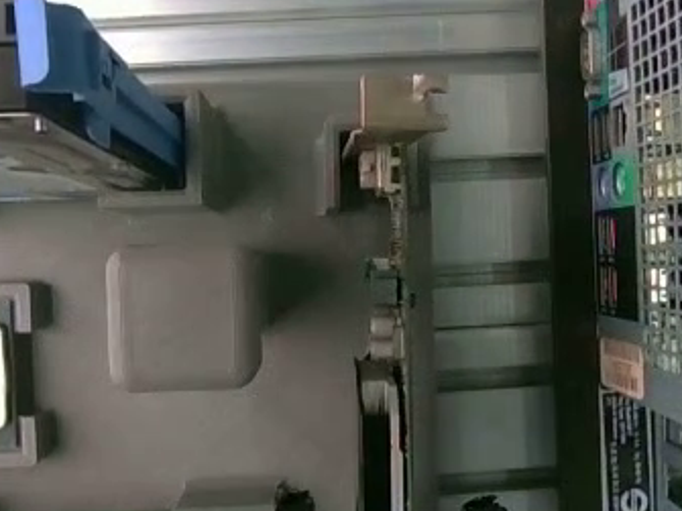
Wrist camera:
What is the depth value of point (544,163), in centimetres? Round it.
Along the camera's viewing axis, point (544,163) is 30 centimetres out.

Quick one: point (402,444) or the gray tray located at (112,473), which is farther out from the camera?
In this photo, of the gray tray located at (112,473) and point (402,444), the more distant one is the gray tray located at (112,473).

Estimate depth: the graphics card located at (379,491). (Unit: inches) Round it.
The camera is separated from the graphics card located at (379,491) by 9 inches.

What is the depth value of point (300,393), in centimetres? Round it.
Looking through the camera, point (300,393) is about 30 centimetres away.

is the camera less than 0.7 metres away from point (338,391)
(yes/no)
yes

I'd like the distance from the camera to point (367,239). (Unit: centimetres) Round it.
Point (367,239) has a depth from the camera of 30 centimetres.

